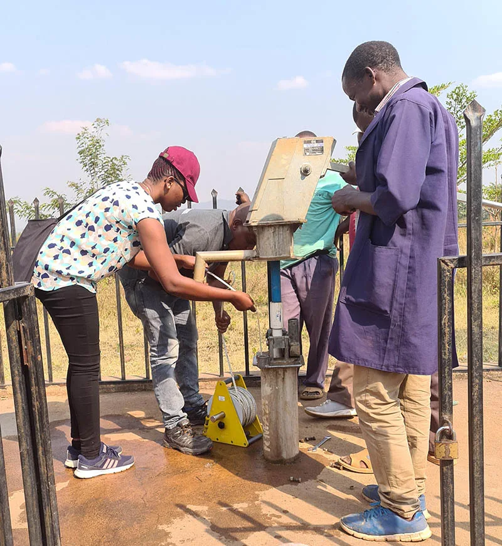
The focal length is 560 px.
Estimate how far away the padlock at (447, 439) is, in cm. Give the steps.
Edges: (447, 421), (447, 460)
Real size ≈ 11.9 cm
Size in the image = 460 - 421 = 39 px
Distance from the camera = focal length × real size / size in the image = 560 × 11.9 / 39 = 170.9 cm
